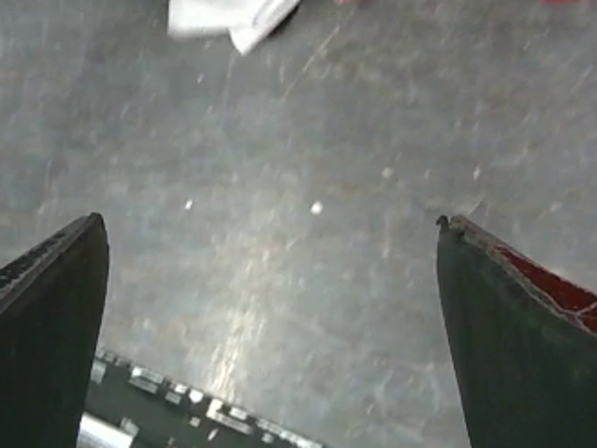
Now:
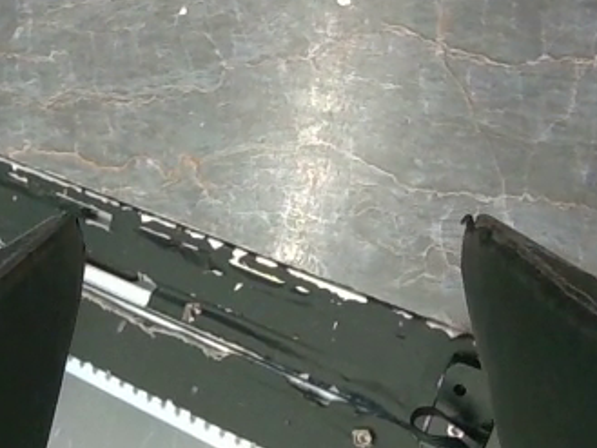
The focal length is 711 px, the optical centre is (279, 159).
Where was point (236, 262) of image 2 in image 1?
[212, 414]
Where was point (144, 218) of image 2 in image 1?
[134, 372]
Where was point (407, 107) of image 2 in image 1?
[360, 293]
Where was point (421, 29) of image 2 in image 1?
[374, 235]
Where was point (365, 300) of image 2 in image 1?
out of view
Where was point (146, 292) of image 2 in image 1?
[128, 438]
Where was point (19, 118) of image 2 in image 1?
hidden
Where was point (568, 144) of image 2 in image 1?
hidden
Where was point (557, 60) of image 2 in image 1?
hidden
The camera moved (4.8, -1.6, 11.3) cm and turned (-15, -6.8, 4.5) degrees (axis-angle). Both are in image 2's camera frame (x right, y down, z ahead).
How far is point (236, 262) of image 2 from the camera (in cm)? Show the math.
In image 1: (212, 414)
Lens distortion: small
Corrected for the turn = (212, 414) rotated by (15, 6.8, -4.5) degrees = (310, 218)
Parallax in x = 310 - 236 = 74 px
Pixels from centre = 310 - 279 = 31 px
Depth = (focal length * move right - pixels from centre * move ahead) / parallax = (711 * 4.8 - 31 * 11.3) / 74 = (3412.8 - 350.3) / 74 = 3062.5 / 74 = 41.4 cm
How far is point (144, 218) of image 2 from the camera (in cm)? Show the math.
In image 1: (134, 372)
Lens distortion: small
Corrected for the turn = (134, 372) rotated by (15, 6.8, -4.5) degrees = (234, 185)
Parallax in x = 234 - 144 = 90 px
Pixels from centre = 234 - 279 = -45 px
Depth = (focal length * move right - pixels from centre * move ahead) / parallax = (711 * 4.8 - (-45) * 11.3) / 90 = (3412.8 - (-508.5)) / 90 = 3921.3 / 90 = 43.6 cm
